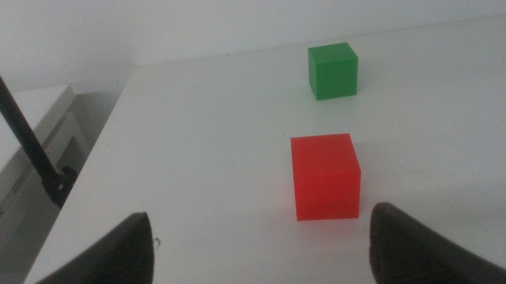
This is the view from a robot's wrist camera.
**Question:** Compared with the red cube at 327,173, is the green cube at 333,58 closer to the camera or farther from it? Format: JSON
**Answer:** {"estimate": "farther"}

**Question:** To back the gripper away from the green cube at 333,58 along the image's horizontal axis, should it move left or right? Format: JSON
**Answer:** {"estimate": "left"}

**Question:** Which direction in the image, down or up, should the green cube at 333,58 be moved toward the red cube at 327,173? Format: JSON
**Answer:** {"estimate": "down"}

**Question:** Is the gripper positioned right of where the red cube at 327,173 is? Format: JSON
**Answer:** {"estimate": false}

